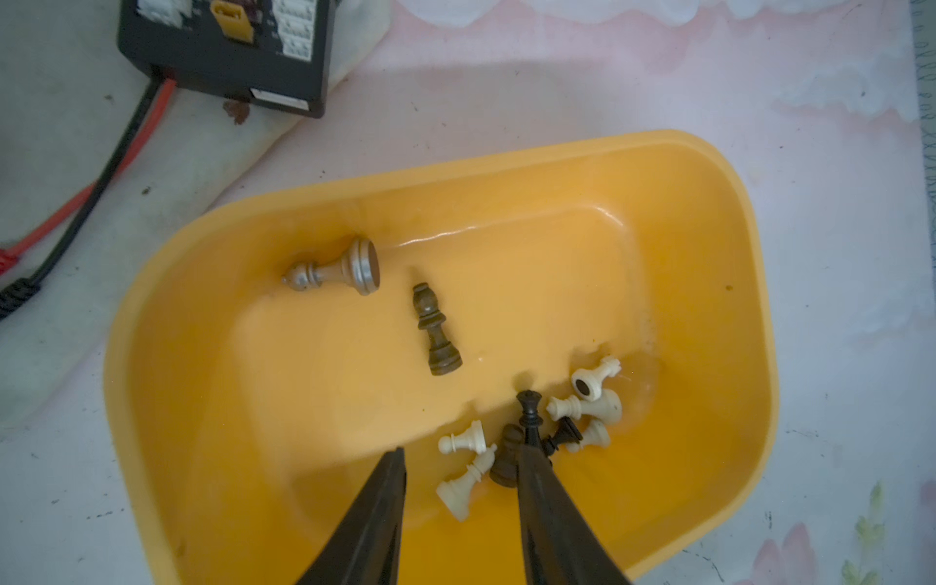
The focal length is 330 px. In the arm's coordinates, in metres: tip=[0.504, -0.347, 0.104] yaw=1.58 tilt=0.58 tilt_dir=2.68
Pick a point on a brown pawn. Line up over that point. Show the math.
Brown pawn: pixel (443, 354)
Spot straight below the gripper: (419, 396)
Gap right in the picture: about 0.011 m
Gap up in the picture: about 0.021 m
Picture right, in the arm's axes = (cos(yaw), sin(yaw)) = (cos(1.58), sin(1.58)) = (-0.009, 1.000)
Picture up, in the arm's axes = (-sin(yaw), cos(yaw)) = (-1.000, -0.009)
Move = gap right * picture right + gap up * picture up = 0.011 * (-0.009, 1.000) + 0.021 * (-1.000, -0.009) = (-0.021, 0.011) m
New position = tip + move = (0.504, -0.347) + (-0.021, 0.011) = (0.483, -0.336) m
Length of the move = sqrt((-0.021)^2 + 0.011^2) = 0.024 m
Already lined up (within 0.02 m)? 0.024 >= 0.02, so no
